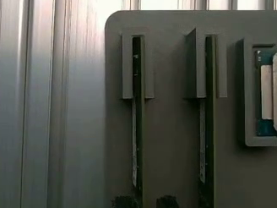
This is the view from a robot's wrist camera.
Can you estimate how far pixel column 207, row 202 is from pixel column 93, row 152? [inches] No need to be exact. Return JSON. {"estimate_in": 3}
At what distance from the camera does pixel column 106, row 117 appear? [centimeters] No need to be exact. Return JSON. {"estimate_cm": 19}
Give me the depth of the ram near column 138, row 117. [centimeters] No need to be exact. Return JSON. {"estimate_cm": 17}
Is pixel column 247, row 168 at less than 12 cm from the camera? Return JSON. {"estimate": false}
